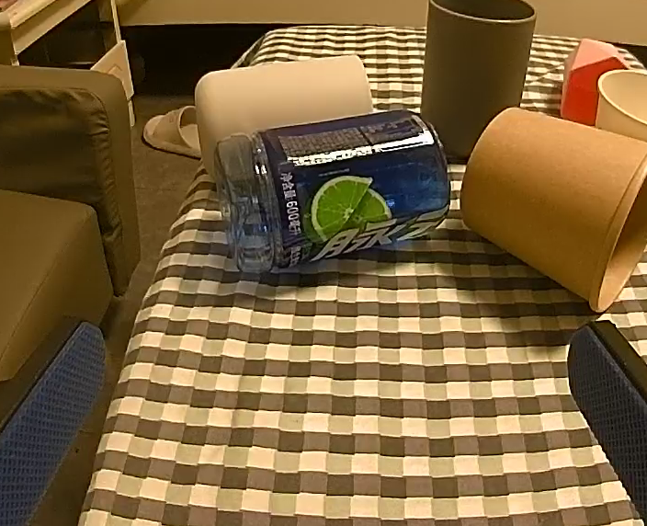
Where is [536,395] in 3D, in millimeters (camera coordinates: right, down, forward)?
(93, 62, 235)

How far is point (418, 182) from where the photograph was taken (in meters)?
0.271

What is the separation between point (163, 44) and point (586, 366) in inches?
68.16

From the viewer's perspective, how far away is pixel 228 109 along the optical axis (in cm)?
30.7

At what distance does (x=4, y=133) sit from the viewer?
657 mm

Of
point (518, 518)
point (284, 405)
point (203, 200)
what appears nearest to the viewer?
point (518, 518)

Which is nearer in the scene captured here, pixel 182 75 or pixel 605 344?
pixel 605 344

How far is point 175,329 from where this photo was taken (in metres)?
0.264

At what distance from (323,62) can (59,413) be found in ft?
0.916

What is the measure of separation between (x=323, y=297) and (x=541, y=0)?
3.879ft

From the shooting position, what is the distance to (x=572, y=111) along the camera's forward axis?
0.369 meters

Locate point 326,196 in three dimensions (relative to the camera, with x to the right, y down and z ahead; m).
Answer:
(0.001, -0.031, 0.260)

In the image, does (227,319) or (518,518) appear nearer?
(518,518)

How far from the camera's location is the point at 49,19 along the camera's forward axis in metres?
0.906

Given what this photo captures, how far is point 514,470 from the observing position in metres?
0.210

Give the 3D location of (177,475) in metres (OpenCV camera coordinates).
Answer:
(-0.057, 0.086, 0.210)

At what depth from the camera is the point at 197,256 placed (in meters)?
0.301

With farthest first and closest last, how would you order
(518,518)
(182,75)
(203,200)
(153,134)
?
1. (182,75)
2. (153,134)
3. (203,200)
4. (518,518)

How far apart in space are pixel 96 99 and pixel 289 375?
51.9 cm

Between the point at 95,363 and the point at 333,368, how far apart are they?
15.3 centimetres

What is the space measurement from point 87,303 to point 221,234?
0.475 m

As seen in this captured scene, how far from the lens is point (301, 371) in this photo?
25.0 cm

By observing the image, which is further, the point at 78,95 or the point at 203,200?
the point at 78,95
